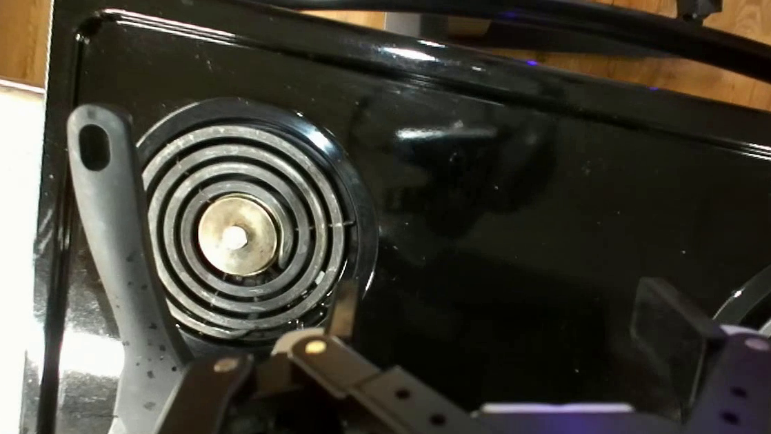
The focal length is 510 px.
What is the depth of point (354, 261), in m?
0.350
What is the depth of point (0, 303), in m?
0.424
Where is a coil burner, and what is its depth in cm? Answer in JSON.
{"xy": [252, 216], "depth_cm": 34.1}
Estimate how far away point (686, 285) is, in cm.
34.8
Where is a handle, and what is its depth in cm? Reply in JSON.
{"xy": [105, 171], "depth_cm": 24.6}
